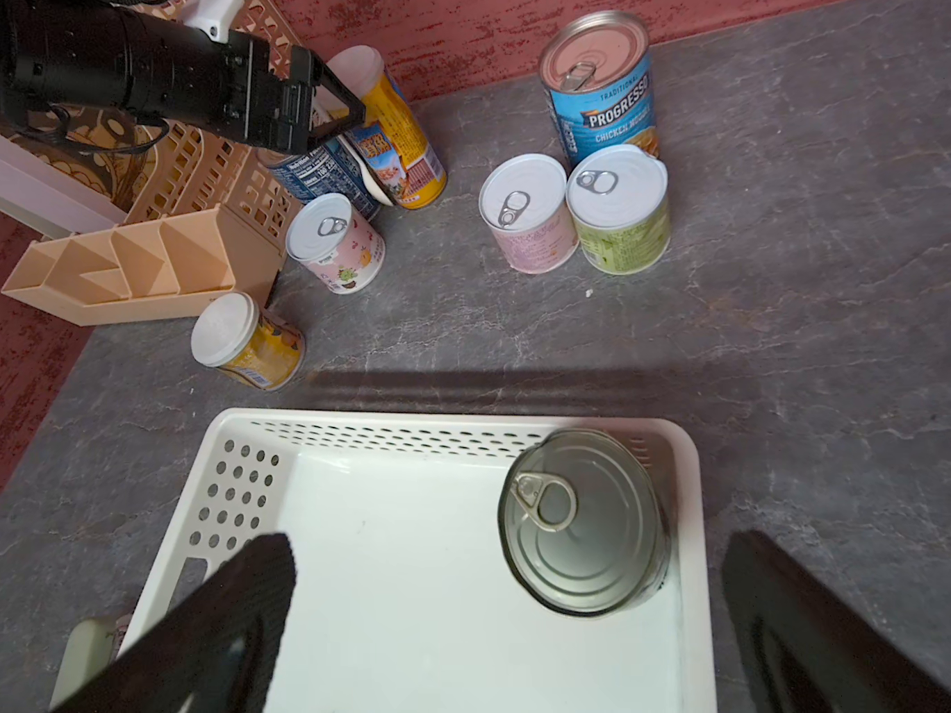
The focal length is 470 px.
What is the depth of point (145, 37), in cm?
27.3
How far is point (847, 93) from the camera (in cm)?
39.2
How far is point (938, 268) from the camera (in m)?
0.31
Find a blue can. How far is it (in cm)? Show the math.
Position in the image: (594, 59)
Endpoints: (548, 92), (650, 82)
Size in the image = sqrt((650 - 548)^2 + (92 - 82)^2) = 102 px
Real size ≈ 7.6 cm
Depth = focal length * real size / size in the image = 470 * 7.6 / 102 = 35.0 cm
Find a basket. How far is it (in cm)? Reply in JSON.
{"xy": [418, 635], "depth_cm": 31.0}
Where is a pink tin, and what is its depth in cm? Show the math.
Position in the image: (524, 210)
Endpoints: (486, 222), (567, 207)
Size in the image = sqrt((567 - 486)^2 + (222 - 207)^2) = 82 px
Real size ≈ 6.6 cm
Depth = focal length * real size / size in the image = 470 * 6.6 / 82 = 37.8 cm
